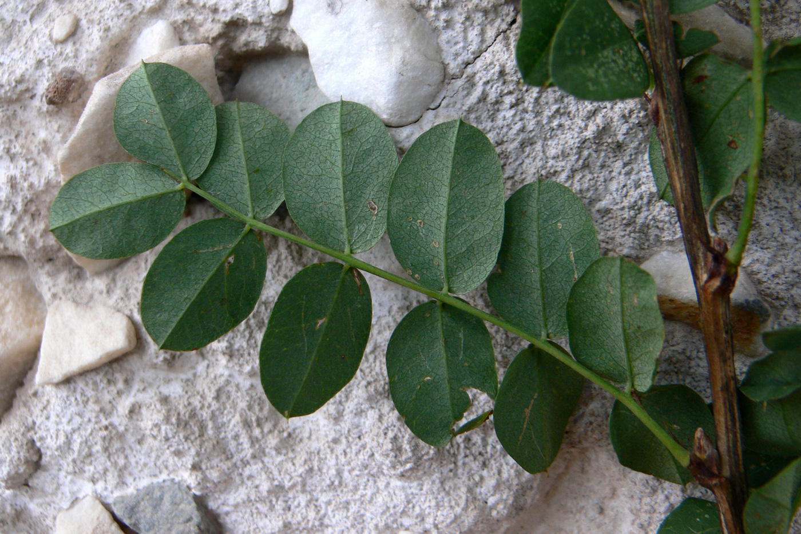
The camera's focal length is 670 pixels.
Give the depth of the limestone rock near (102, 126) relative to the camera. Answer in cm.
Approximately 10.2 centimeters.
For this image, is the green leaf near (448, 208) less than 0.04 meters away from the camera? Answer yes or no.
No.
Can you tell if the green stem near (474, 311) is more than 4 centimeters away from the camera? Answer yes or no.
Yes.
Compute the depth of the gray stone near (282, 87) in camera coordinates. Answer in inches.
Close to 4.3 inches.
